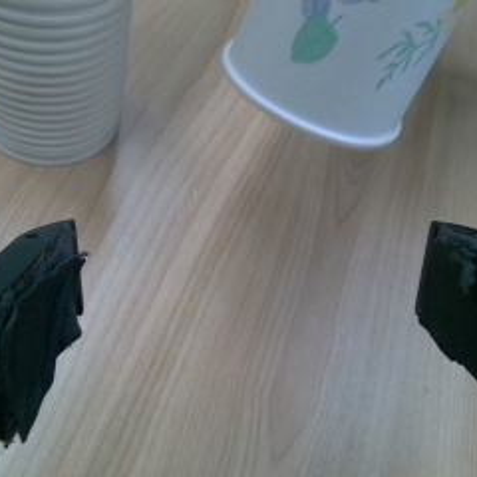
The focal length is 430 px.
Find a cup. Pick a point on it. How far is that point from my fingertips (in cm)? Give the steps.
Where the fingertips would meet: at (245, 246), depth: about 11.2 cm
Cup: at (328, 58), depth: about 12.7 cm
Forward = object depth - fingertip depth = 12.7 - 11.2 = 1.5 cm
Right of the fingertips: about 2.6 cm
Down from the fingertips: about -5.5 cm
Straight-line distance = sqrt(forward^2 + right^2 + down^2) = sqrt(1.5^2 + 2.6^2 + (-5.5)^2) = 6.3 cm
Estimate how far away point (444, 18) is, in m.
0.12
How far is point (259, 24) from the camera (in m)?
0.14
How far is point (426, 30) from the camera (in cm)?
12.0
